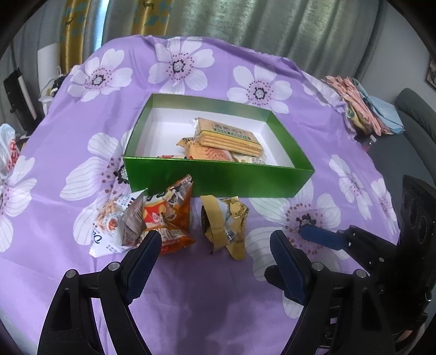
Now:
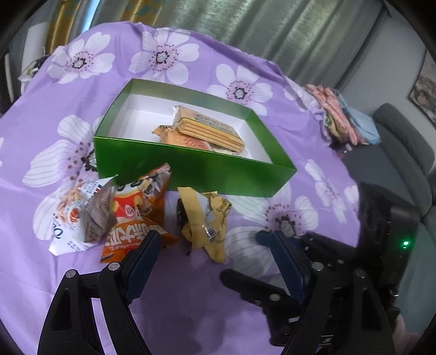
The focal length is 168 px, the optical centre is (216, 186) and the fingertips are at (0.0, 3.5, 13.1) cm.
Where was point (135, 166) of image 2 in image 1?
[163, 178]
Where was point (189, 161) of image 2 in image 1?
[210, 171]
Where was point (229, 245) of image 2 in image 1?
[250, 245]
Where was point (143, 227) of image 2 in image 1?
[164, 231]
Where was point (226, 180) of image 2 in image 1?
[247, 185]
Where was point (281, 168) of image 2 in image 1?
[299, 171]
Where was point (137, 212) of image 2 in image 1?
[161, 218]
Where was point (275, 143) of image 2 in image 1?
[295, 144]
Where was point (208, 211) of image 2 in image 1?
[227, 215]
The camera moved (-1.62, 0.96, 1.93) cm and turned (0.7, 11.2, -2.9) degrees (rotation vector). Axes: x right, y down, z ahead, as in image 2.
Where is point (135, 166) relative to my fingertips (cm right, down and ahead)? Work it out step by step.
In image 1: (163, 178)
Lens distortion: too large to triangulate
Estimated depth ≈ 15.9 cm
Right of the camera ≈ -8.4 cm
Down from the camera ≈ -2.1 cm
From the fingertips = (right, down, depth) - fingertips = (-8.4, -2.1, 15.9) - (0.0, 3.5, 13.1) = (-8.4, -5.6, 2.8) cm
Between the fingers? no
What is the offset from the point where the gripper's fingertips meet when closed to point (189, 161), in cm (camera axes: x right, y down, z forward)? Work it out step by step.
In image 1: (210, 171)
Lens distortion: small
Without the rotation = (210, 171) rotated by (-0.7, -11.2, 2.9) degrees = (177, 172)
Parallax in x = 177 - 189 = -12 px
Pixels from centre = 177 - 216 = -39 px
Depth = (focal length × move right - pixels from centre × move ahead) / parallax = (168 × (-1.62) - (-39) × 1.93) / (-12) = (-272.16 - (-75.27)) / (-12) = -196.89 / (-12) = 16.4 cm
Right of the camera = (x - centre x) × depth / focal length = (189 - 216) × 16.4 / 168 = -2.6 cm
Down from the camera = (y - centre y) × depth / focal length = (161 - 186) × 16.4 / 168 = -2.4 cm
From the fingertips = (right, down, depth) - fingertips = (-2.6, -2.4, 16.4) - (0.0, 3.5, 13.1) = (-2.6, -5.9, 3.3) cm
Between the fingers? no
